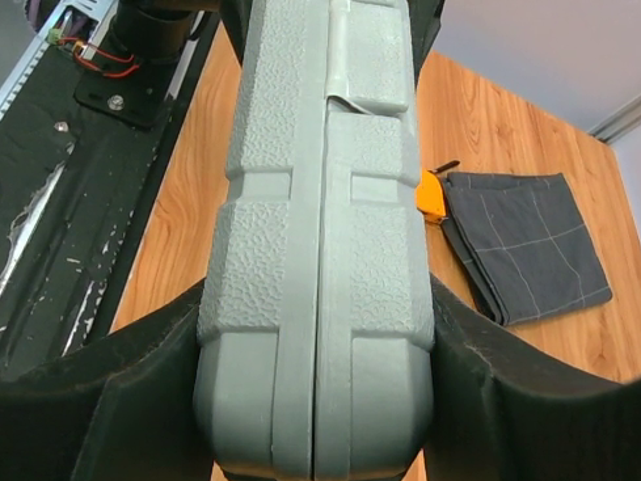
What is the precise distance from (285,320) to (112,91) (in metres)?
0.44

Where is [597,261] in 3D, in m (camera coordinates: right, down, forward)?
(0.371, 0.028, 0.667)

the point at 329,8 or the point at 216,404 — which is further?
the point at 329,8

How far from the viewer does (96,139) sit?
1.441 feet

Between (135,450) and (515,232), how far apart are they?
0.60 m

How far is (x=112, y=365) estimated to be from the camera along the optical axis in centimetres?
8.0

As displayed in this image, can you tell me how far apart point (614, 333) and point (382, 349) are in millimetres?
677

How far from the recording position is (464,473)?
83 mm

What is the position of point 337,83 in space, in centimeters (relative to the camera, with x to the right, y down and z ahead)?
(0.4, -3.8, 12.1)

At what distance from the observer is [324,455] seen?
0.286 ft

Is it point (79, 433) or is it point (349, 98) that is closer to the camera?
point (79, 433)

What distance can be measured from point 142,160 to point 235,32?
1.013ft

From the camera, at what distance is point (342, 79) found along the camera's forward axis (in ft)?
0.40

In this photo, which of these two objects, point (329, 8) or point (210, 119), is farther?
point (210, 119)

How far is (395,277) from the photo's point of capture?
98mm

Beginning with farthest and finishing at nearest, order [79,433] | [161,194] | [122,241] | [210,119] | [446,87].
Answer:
1. [446,87]
2. [210,119]
3. [161,194]
4. [122,241]
5. [79,433]

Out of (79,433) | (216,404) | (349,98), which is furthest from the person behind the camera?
(349,98)

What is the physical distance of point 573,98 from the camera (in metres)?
0.87

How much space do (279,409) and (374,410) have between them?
0.053ft

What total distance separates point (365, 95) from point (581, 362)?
23.26 inches

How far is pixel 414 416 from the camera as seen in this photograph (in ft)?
0.29

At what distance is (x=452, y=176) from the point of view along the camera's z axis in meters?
0.61

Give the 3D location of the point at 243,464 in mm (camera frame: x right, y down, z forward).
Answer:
(-13, 38, 90)
